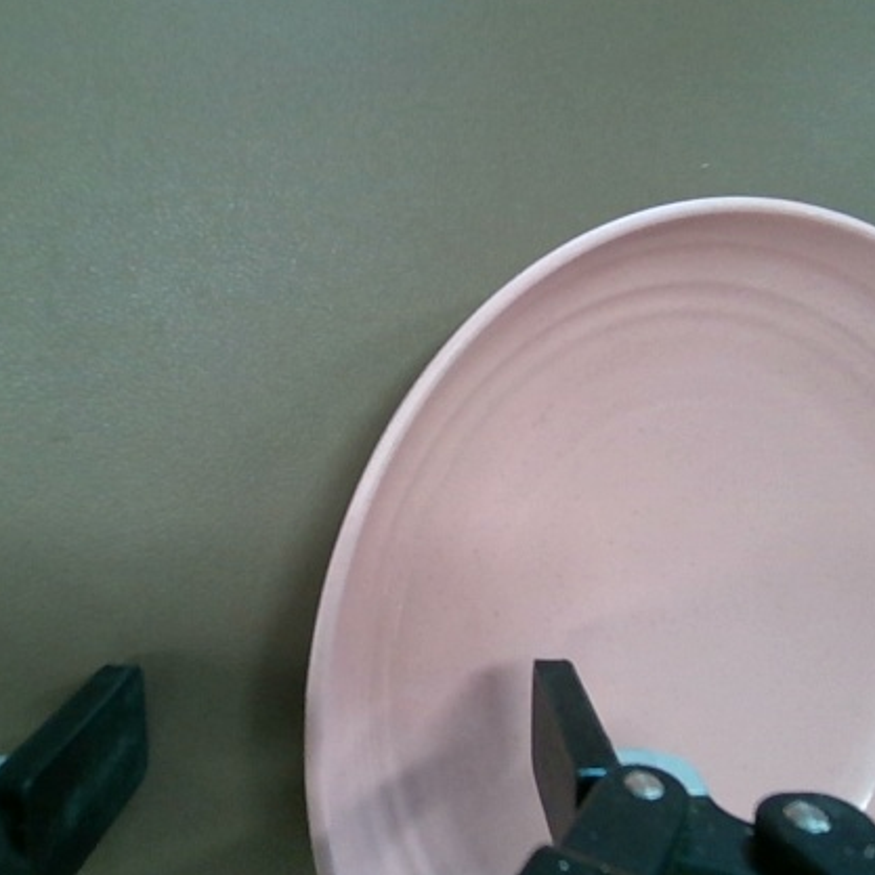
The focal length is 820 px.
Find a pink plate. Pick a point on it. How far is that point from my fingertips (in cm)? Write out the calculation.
Where the fingertips would meet: pixel (335, 690), depth ~ 16.4 cm
Pink plate: pixel (727, 462), depth ~ 18.7 cm
Forward = object depth - fingertip depth = 18.7 - 16.4 = 2.3 cm
Right of the fingertips ~ 8.9 cm
Down from the fingertips ~ -4.4 cm
Distance = sqrt(forward**2 + right**2 + down**2) = sqrt(2.3**2 + 8.9**2 + (-4.4)**2) = 10.2 cm
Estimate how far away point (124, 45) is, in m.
0.157
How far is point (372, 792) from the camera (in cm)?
14.7
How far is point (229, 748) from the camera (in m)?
0.151
